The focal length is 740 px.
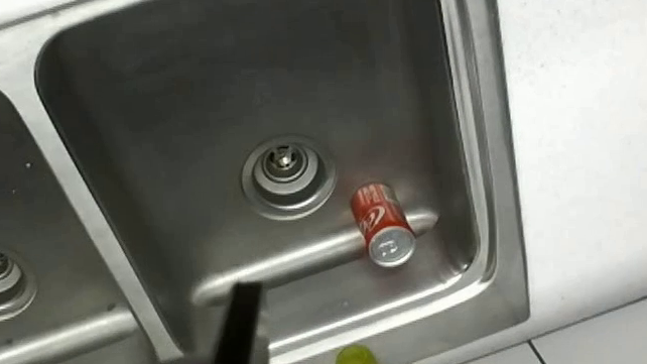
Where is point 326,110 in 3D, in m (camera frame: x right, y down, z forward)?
(0.003, -0.080, 0.836)

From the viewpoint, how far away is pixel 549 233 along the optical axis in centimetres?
84.3

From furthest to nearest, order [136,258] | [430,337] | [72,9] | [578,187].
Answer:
[430,337]
[578,187]
[136,258]
[72,9]

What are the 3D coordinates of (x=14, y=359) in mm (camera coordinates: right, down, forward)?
(-379, 218, 893)

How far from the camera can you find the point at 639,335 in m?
0.891

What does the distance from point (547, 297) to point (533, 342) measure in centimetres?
6.4

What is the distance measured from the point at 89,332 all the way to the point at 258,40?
41.7 centimetres

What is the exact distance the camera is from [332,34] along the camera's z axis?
2.584 ft

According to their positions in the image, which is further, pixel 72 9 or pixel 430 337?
pixel 430 337

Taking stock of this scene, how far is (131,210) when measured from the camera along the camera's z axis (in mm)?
792

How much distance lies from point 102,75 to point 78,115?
2.30 inches

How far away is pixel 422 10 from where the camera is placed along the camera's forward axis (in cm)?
70.6

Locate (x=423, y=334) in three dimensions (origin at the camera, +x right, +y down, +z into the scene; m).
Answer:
(0.121, 0.184, 0.876)

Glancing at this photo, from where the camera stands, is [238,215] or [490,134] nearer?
[490,134]

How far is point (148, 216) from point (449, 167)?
1.134 ft

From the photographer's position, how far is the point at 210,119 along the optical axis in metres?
0.812

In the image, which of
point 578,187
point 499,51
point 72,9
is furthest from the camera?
point 578,187

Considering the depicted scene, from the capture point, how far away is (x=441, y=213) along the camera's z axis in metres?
0.893

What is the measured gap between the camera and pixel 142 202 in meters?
0.827

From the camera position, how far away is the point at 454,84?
712mm

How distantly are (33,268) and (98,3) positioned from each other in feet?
1.314

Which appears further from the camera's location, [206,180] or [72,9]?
[206,180]

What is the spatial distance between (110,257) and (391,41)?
1.209 feet
